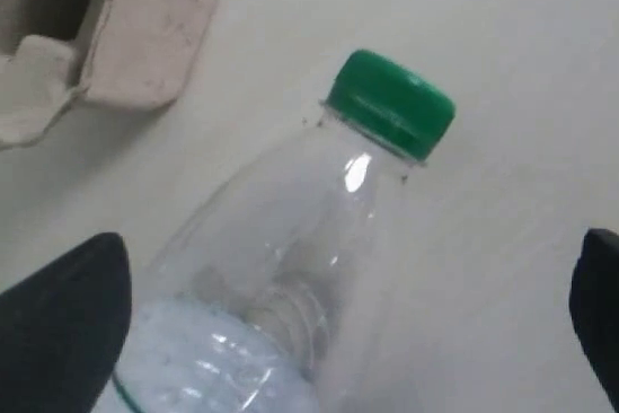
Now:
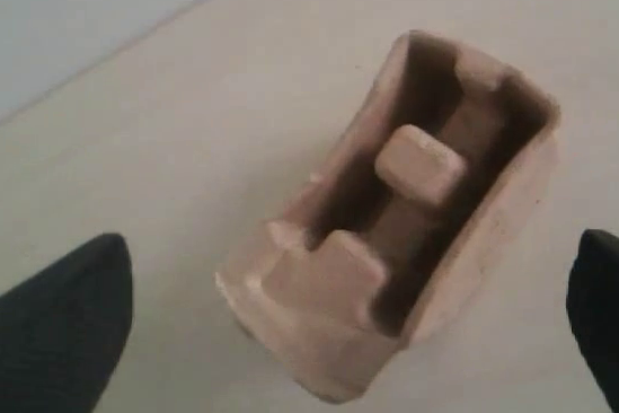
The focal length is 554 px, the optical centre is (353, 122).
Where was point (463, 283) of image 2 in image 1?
[158, 46]
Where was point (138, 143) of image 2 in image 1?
out of view
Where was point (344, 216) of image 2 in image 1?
[44, 31]
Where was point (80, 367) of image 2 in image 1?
on the gripper
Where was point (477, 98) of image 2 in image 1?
out of view
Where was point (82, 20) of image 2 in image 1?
out of view
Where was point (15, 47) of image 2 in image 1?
out of view
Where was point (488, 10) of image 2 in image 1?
out of view
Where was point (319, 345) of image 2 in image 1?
[14, 130]
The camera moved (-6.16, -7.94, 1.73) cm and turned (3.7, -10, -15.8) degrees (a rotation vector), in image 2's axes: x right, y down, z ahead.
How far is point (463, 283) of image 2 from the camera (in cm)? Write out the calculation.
In image 1: (158, 46)
Lens distortion: small
With the camera's turn undone = (158, 46) rotated by (-3.7, 10, 15.8) degrees = (283, 49)
Shift in y = 49 - 283 = -234 px
Pixels from centre = 49 - 122 = -73 px
Depth = (focal length · move down - pixels from centre · move ahead) / shift = (554 · (-7.94) - (-73) · 1.73) / (-234) = (-4398.76 - (-126.29)) / (-234) = -4272.47 / (-234) = 18.3 cm
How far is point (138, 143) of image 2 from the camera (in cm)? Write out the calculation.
In image 1: out of view, so can't triangulate
Depth by eye ≈ 32.5 cm
